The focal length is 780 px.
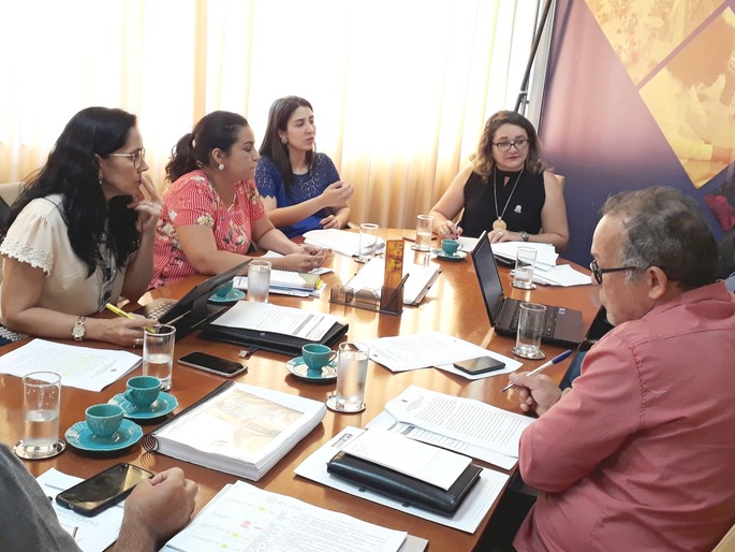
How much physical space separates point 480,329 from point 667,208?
3.06 ft

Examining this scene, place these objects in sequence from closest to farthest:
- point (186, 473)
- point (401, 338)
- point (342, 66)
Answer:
1. point (186, 473)
2. point (401, 338)
3. point (342, 66)

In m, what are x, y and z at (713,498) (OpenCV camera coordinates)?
(0.61, 0.39, 1.39)

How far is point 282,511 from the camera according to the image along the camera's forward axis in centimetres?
125

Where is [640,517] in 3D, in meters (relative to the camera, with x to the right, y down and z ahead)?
(0.49, 0.43, 1.41)

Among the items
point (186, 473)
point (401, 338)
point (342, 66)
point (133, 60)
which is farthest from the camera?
point (342, 66)

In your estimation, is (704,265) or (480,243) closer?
(704,265)

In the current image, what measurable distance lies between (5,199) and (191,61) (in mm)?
1578

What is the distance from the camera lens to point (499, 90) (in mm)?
5126

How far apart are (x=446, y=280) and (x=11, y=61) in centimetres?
221

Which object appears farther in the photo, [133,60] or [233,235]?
[133,60]

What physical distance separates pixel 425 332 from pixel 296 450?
868 millimetres

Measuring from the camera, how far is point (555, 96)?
17.1 ft

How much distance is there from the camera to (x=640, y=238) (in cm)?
153

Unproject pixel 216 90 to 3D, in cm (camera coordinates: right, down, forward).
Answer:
(-81, -99, 409)

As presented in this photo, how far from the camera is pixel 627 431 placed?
1.40 metres

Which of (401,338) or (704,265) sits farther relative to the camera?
(401,338)

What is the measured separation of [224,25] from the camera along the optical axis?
4.06 m

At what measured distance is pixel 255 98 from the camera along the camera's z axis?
4.25 m

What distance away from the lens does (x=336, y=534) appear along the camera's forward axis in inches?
47.5

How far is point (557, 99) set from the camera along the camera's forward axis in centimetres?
519

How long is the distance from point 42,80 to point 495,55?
2845 millimetres

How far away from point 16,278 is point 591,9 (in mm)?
4050
